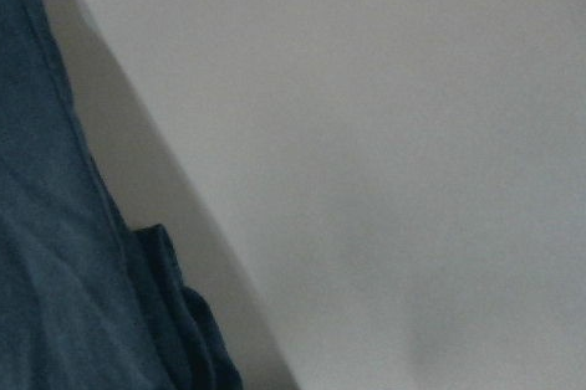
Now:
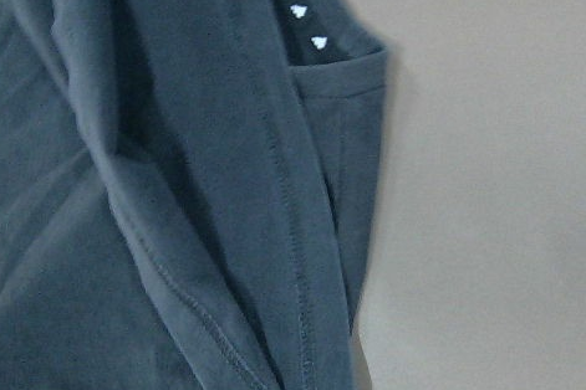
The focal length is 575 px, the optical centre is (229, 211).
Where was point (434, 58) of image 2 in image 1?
out of view
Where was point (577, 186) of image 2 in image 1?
out of view
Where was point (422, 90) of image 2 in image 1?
out of view
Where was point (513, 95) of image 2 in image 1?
out of view
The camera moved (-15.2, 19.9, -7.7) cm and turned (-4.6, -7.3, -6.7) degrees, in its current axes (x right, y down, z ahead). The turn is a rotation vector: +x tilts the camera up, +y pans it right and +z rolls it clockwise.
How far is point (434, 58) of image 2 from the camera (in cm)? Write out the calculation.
In image 1: out of view, so can't triangulate
Estimated depth ≈ 26.3 cm
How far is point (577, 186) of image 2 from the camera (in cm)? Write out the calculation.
In image 1: out of view, so can't triangulate
Estimated depth ≈ 23.9 cm
